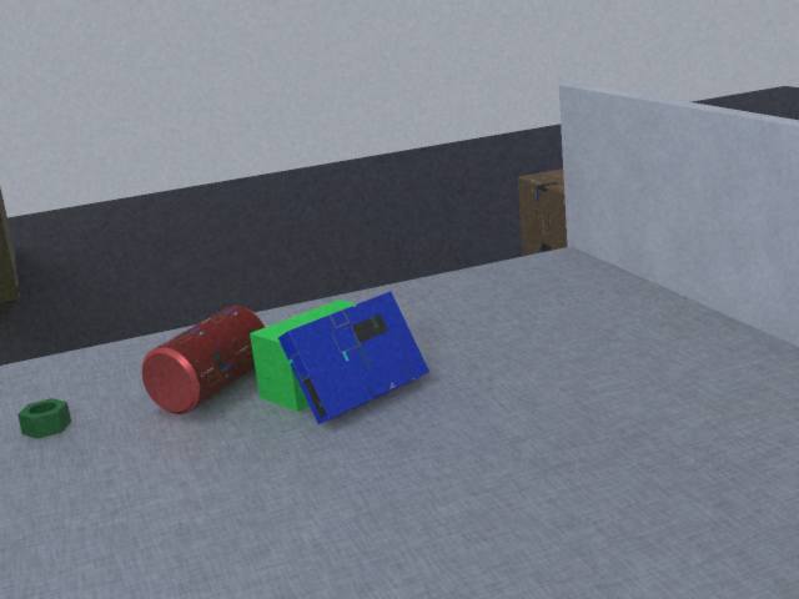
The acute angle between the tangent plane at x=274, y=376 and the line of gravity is 0 deg.
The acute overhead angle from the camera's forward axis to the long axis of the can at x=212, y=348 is 29 deg.
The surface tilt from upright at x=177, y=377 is 0 deg.
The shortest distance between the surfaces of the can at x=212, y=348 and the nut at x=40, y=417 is 7.1 cm.
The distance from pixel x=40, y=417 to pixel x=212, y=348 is 16.4 cm.
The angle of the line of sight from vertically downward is 72 deg.
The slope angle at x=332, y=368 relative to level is 60 deg.
